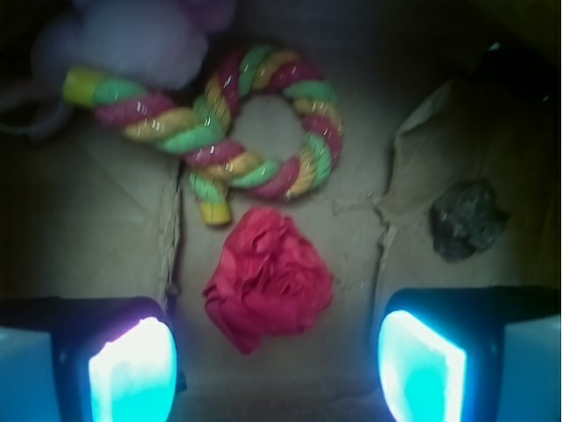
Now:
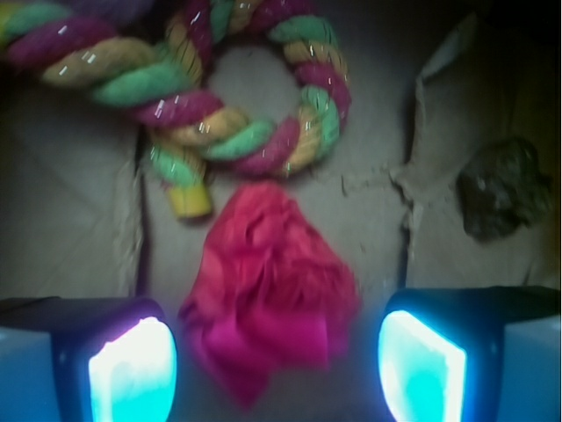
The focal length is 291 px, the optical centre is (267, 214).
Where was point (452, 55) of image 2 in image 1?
[427, 115]
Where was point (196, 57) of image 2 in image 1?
[226, 109]
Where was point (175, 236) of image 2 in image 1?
[202, 236]
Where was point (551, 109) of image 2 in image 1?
[520, 156]
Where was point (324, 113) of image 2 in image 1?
[319, 156]
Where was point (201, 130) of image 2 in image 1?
[227, 169]
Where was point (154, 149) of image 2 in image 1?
[192, 175]
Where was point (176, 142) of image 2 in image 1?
[209, 175]
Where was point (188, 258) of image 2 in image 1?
[211, 253]
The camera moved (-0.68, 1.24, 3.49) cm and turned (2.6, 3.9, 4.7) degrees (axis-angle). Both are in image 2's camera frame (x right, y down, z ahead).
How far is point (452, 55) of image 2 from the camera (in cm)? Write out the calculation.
In image 1: (427, 115)
Lens distortion: too large to triangulate
Estimated depth ≈ 9.5 cm
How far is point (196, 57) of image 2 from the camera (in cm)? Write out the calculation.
In image 1: (226, 109)
Lens distortion: small
Without the rotation = (226, 109) rotated by (-2.6, -3.9, -4.7) degrees = (198, 127)
Parallax in y = 127 − 57 = 70 px
Pixels from centre = 127 − 214 = -87 px
Depth = (focal length × move down − pixels from centre × move ahead) / parallax = (291 × 1.24 − (-87) × 3.49) / 70 = (360.84 − (-303.63)) / 70 = 664.47 / 70 = 9.5 cm
